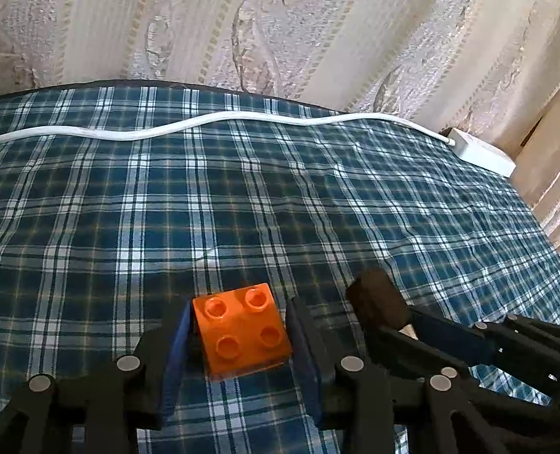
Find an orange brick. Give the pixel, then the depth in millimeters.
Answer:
(242, 329), 106 millimeters

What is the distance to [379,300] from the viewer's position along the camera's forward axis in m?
0.144

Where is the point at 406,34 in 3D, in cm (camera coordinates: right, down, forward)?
(13.7, -19.4, 24.6)

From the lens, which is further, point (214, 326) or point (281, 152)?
point (281, 152)

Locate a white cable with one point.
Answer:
[143,131]

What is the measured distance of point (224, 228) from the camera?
165 mm

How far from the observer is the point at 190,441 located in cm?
9.1

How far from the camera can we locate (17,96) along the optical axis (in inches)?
7.07

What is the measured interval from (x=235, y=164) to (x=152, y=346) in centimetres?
14.7

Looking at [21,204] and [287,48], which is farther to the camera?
[287,48]

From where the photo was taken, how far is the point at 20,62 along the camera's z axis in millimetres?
168

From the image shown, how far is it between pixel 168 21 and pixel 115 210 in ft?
0.552

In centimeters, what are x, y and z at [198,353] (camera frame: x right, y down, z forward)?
(-3.3, 5.4, 11.6)

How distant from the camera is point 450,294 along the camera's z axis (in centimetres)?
18.8

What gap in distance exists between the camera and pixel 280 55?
255 millimetres

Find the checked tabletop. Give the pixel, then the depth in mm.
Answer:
(44, 218), 129 mm

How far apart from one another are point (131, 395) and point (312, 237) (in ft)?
0.448

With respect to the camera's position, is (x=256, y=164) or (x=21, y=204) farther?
(x=256, y=164)

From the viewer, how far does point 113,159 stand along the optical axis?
174mm

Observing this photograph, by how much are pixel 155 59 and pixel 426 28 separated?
273mm
